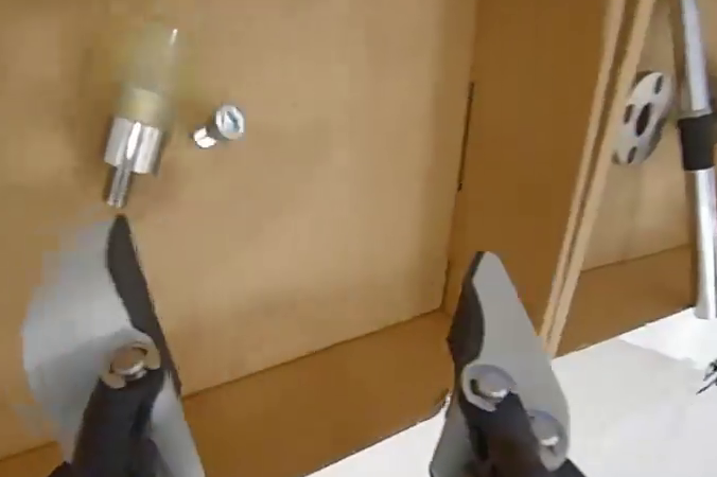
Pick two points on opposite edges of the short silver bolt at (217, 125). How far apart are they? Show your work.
True size ~ 2.0 cm
Opposite edges: (193, 133), (244, 118)
Size in pixels = sqrt((244 - 193)**2 + (133 - 118)**2) = 53 px
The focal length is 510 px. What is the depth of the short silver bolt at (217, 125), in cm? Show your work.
Depth = focal length * true size / size in pixels = 510 * 2.0 / 53 = 19.2 cm
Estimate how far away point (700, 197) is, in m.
0.312
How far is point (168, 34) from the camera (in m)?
0.162
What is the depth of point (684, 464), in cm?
285.1
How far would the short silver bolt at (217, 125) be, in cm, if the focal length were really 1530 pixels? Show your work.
Depth = focal length * true size / size in pixels = 1530 * 2.0 / 53 = 57.7 cm
